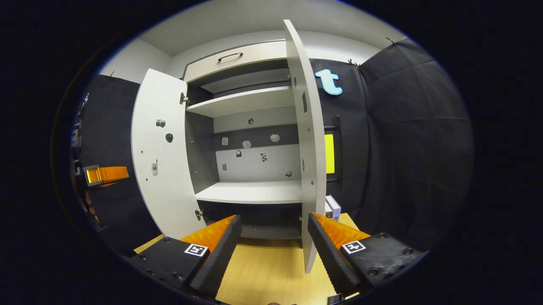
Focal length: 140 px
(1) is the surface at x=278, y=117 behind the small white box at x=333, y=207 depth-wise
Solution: Yep
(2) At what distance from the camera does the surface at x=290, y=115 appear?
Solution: 71.7 centimetres
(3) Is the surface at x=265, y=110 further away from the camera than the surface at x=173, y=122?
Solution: Yep
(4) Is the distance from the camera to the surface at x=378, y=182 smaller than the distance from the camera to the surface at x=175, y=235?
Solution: Nope
